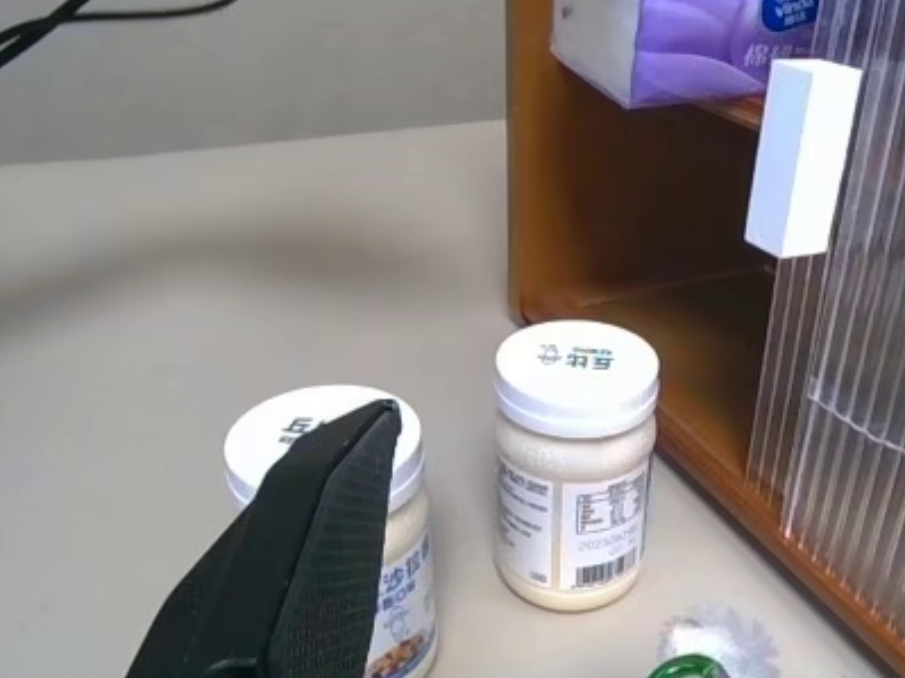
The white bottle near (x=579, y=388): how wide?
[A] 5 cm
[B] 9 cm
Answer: [A] 5 cm
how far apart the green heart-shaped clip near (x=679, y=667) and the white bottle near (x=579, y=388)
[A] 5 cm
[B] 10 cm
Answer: [B] 10 cm
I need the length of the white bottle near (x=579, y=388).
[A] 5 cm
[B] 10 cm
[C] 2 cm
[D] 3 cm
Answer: [B] 10 cm
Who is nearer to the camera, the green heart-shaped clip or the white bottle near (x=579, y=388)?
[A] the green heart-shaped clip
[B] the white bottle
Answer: [A] the green heart-shaped clip
